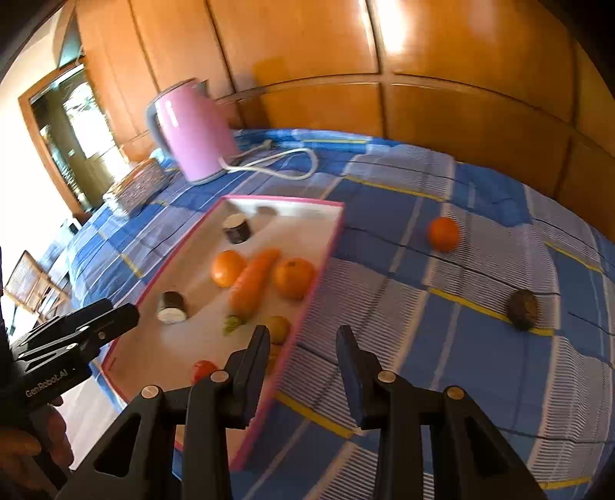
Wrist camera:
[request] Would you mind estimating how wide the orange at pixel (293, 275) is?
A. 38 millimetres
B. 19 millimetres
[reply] A
